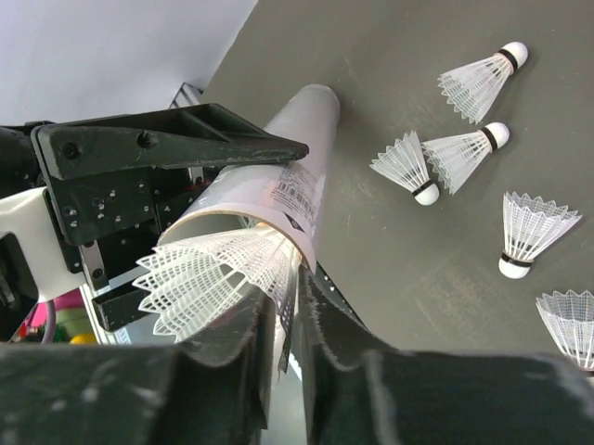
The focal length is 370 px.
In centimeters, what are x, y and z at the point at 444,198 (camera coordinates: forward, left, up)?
(40.8, -16.5, 3.0)

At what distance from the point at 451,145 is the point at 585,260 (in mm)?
160

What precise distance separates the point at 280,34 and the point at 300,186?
0.48 m

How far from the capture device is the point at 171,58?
0.66 metres

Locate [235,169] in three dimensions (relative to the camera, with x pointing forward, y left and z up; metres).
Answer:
(0.188, 0.032, 0.029)

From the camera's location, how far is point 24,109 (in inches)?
23.08

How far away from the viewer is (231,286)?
0.15m

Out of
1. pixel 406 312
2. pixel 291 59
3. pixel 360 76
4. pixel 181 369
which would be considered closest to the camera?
pixel 181 369

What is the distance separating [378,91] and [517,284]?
0.28 m

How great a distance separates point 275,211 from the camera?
0.489ft

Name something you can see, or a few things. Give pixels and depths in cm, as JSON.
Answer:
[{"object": "black plate", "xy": [103, 213], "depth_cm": 19.3}]

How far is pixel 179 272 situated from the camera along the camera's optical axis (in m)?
0.15

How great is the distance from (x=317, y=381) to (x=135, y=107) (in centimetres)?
75.0

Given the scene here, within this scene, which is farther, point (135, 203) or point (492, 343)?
point (492, 343)

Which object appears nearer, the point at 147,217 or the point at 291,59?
the point at 147,217

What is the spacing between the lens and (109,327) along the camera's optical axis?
7.73 inches

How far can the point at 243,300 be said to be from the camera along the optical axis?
106 millimetres

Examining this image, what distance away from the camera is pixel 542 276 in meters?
0.35
